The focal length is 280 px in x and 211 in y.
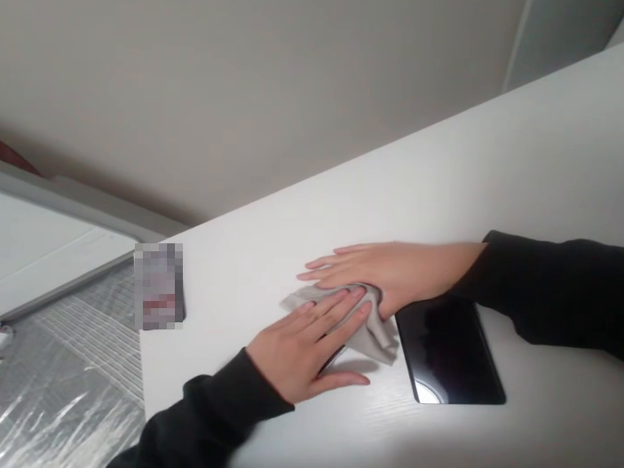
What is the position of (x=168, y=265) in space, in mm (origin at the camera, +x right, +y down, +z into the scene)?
(-210, 63, 415)

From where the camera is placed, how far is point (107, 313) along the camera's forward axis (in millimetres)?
729

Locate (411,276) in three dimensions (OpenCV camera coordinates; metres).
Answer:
(0.088, 0.050, 0.241)

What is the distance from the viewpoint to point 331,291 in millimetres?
298

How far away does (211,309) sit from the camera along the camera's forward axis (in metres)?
0.39

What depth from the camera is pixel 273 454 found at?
0.765 feet

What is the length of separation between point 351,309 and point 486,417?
162 millimetres

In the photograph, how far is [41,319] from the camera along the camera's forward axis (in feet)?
2.77

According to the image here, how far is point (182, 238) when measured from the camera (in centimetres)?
45.7

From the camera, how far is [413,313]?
1.767 ft

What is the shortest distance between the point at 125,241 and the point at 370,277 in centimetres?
63.9

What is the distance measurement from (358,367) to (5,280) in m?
0.97

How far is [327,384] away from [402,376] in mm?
71

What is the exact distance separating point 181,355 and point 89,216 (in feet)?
1.53

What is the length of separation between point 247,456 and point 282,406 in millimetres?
79

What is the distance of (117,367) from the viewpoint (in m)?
0.64

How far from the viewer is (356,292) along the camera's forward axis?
0.28 m

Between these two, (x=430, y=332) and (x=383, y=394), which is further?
(x=430, y=332)

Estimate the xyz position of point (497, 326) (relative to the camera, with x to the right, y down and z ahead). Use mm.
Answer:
(163, 106, 228)
